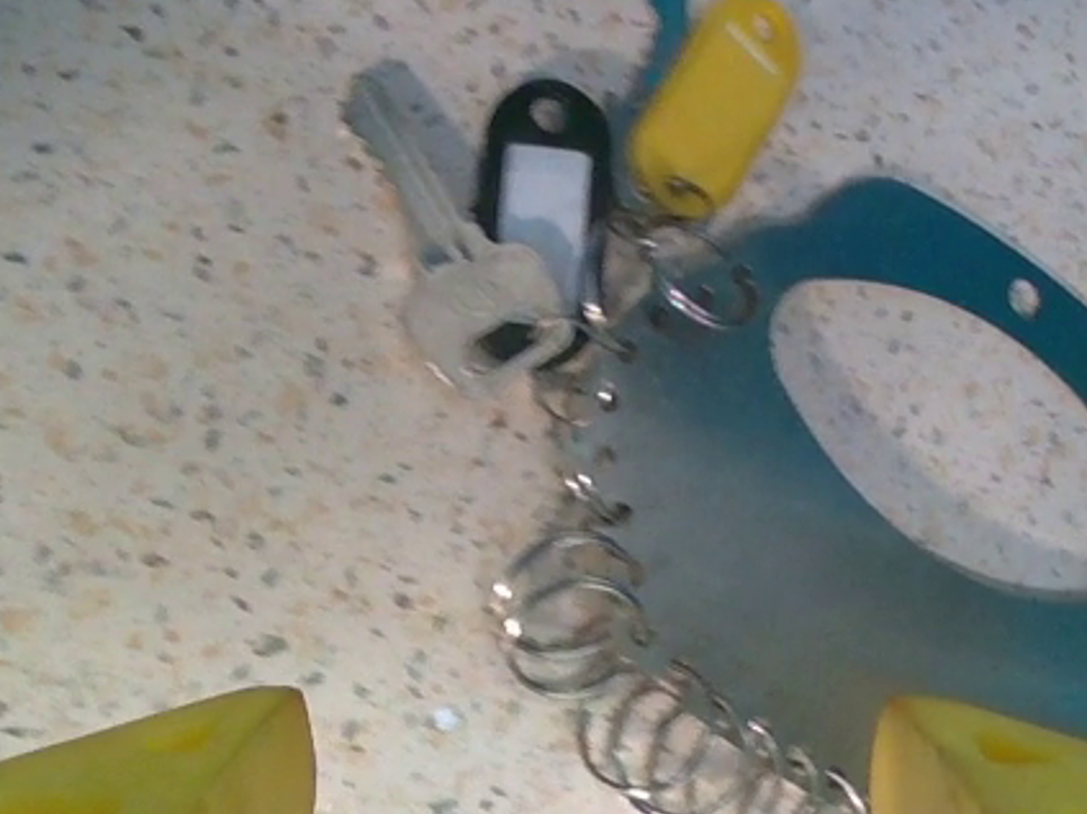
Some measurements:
**Question:** relative to the black tag seen at <538, 188>, is the yellow tag seen at <718, 96> left or right in the picture?
Options: left | right
**Answer:** right

**Question:** Is the silver key to the right of the yellow tag seen at <718, 96> or to the left of it, in the image?
Options: right | left
**Answer:** left

**Question:** Fingers open to 49 mm. Is the yellow tag seen at <718, 96> too wide for them?
Options: No | Yes
**Answer:** No

**Question:** Vertical direction only, in the image: which way is the silver key from the yellow tag seen at <718, 96>, up or down?
Options: up | down
**Answer:** down

